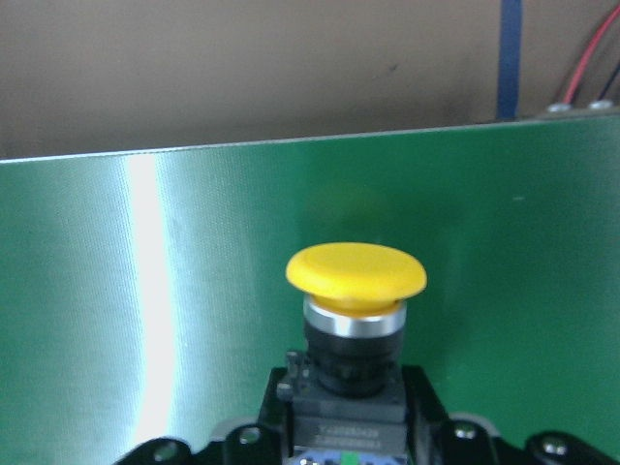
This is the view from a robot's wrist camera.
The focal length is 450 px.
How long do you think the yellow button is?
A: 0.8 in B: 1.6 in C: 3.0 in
B

